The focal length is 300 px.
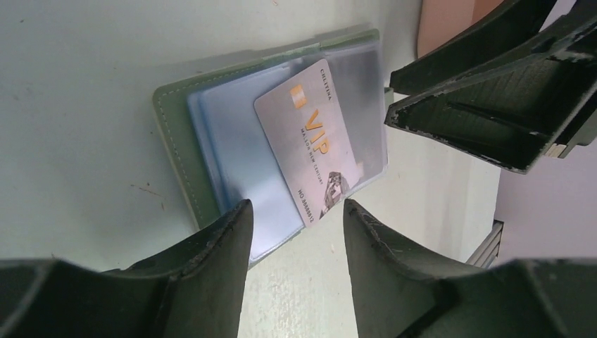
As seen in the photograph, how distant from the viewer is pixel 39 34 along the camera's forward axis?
93 millimetres

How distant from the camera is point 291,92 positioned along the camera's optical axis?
155 millimetres

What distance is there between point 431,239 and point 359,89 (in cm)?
24.7

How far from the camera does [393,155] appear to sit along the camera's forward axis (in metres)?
0.262

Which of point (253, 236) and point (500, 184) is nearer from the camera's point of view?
point (253, 236)

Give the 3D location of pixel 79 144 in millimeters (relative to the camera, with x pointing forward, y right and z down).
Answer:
(105, -77, -9)

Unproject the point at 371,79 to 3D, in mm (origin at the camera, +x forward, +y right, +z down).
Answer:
(199, 47, -60)

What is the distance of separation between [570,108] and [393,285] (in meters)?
0.139

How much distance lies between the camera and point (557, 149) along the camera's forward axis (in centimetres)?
16.1

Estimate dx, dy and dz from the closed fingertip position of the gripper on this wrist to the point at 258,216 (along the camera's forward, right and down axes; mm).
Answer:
(7, -20, 6)

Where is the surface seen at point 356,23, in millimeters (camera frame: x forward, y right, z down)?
(197, 37, -96)

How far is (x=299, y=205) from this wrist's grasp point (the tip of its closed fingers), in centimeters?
2.4

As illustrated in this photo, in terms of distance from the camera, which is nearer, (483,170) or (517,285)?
(517,285)

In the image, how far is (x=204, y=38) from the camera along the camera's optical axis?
0.129 meters

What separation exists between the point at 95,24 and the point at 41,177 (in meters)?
0.054

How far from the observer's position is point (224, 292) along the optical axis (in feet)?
0.304

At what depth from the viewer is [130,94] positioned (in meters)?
0.113

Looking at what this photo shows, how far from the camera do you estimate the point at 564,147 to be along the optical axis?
15.9 cm

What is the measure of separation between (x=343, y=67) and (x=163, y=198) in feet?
0.402

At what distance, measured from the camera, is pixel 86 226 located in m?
0.110

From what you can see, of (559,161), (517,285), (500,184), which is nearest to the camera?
(517,285)

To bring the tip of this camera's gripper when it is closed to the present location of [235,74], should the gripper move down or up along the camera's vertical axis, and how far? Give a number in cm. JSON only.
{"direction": "up", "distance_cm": 6.4}

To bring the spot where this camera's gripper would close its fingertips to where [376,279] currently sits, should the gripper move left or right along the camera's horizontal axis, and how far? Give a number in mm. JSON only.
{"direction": "right", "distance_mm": 23}

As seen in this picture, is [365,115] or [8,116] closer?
[8,116]

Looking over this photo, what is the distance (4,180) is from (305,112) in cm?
12.4

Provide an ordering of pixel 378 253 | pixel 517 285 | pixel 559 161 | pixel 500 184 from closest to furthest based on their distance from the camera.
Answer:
pixel 517 285
pixel 378 253
pixel 559 161
pixel 500 184

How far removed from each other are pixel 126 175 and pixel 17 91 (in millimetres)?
41
